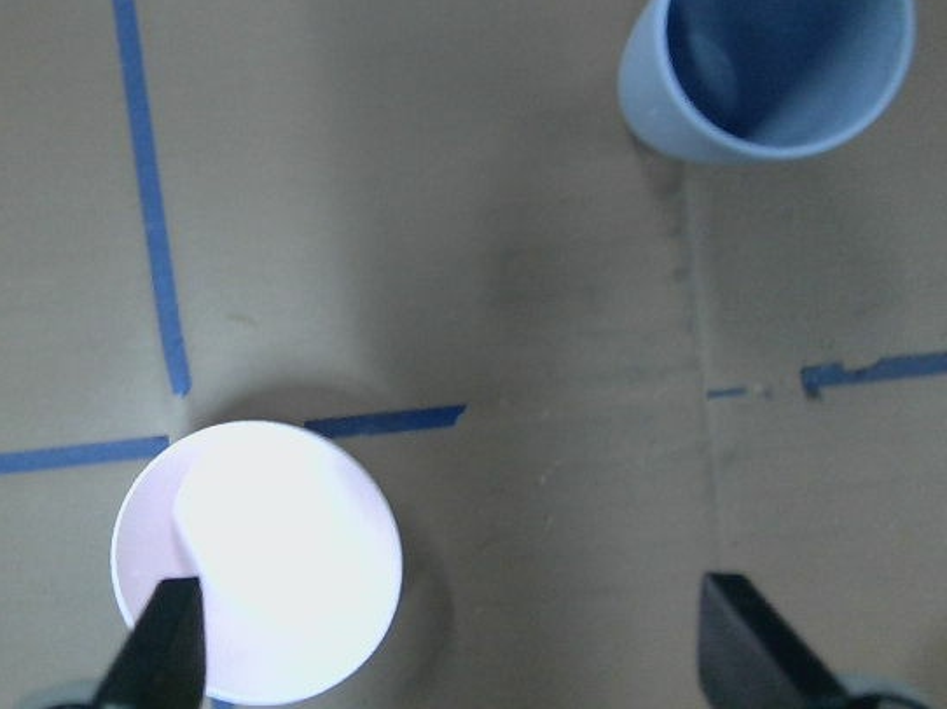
With the gripper as reference, the cup at pixel x=774, y=37 sits to the right.
Per the wrist feed, pointing the jaws at the cup at pixel x=774, y=37 needs a move up.
Ignoring sideways offset, the cup at pixel x=774, y=37 is ahead of the fingertips along the approach axis by 16.6 centimeters.
